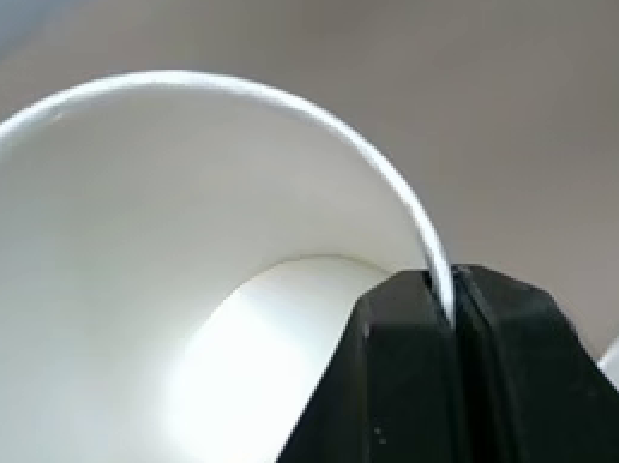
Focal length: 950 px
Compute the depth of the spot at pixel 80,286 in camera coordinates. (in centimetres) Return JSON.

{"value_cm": 13.2}

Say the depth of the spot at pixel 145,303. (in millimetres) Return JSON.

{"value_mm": 147}

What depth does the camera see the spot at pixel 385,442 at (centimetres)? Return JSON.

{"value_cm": 6.6}

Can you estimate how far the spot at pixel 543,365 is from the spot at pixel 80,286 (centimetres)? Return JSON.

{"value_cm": 7.8}

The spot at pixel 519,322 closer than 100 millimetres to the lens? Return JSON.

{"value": true}

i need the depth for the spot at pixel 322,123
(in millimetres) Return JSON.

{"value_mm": 98}

